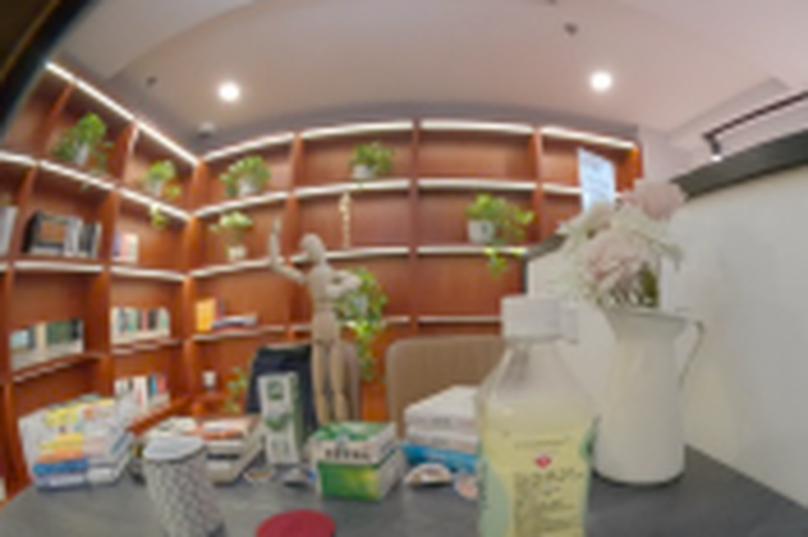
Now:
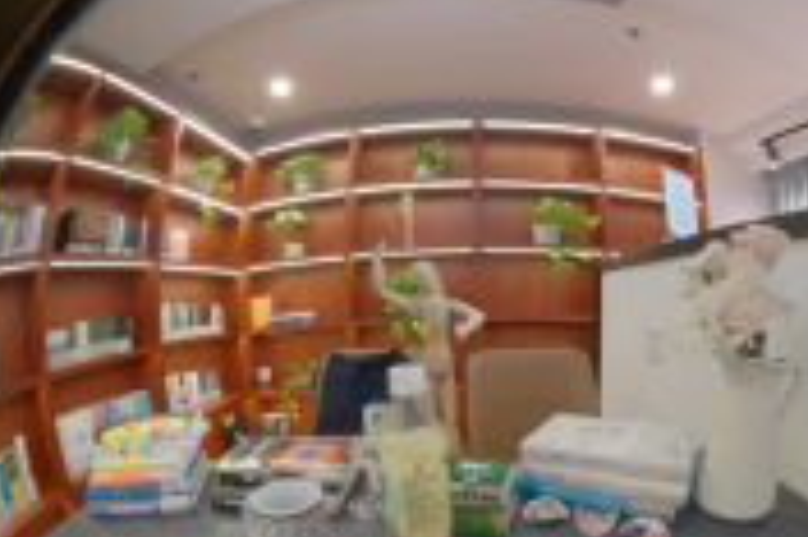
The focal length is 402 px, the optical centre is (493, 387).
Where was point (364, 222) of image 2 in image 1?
[304, 224]
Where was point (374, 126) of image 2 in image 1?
[316, 128]
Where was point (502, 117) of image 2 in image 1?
[441, 117]
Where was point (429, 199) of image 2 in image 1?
[367, 200]
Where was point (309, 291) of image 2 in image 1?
[251, 294]
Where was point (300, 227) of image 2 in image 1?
[243, 230]
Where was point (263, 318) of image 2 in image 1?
[208, 323]
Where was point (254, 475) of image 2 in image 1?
hidden
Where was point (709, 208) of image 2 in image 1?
hidden
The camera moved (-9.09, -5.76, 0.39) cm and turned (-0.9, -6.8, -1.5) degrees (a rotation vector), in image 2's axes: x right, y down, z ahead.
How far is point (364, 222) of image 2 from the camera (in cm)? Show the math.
Match in image 1: (304, 224)
Lens distortion: too large to triangulate
Depth by eye ≈ 226.8 cm
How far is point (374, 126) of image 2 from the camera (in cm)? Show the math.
Match in image 1: (316, 128)
Lens distortion: too large to triangulate
Depth by eye ≈ 201.0 cm
